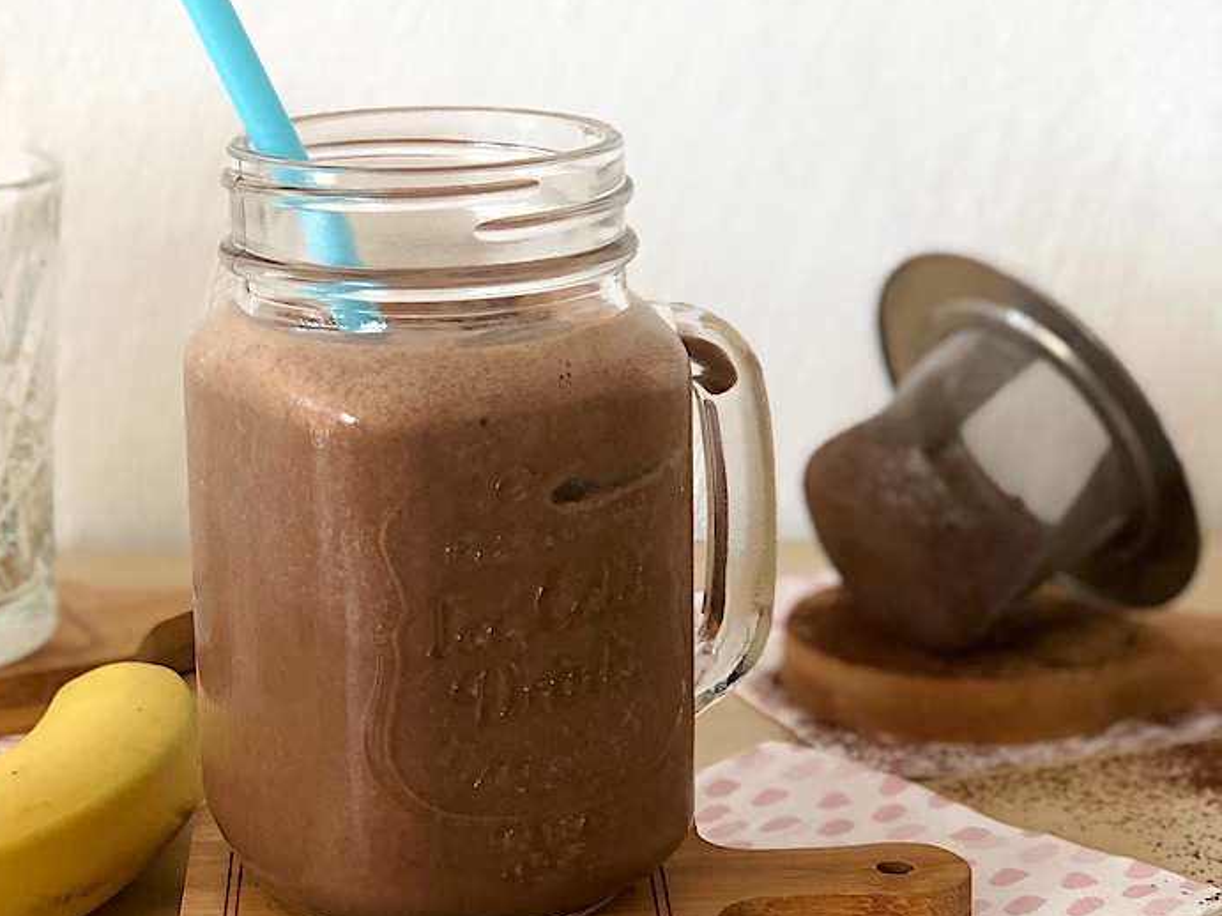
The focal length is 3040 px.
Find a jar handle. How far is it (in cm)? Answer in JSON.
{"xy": [731, 499], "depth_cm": 50.8}
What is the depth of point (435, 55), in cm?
68.9
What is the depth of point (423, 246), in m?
0.462
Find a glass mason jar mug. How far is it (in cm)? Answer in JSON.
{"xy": [462, 526], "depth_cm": 45.7}
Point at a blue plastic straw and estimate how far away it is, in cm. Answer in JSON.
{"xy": [236, 62], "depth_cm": 47.1}
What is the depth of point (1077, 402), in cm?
59.5
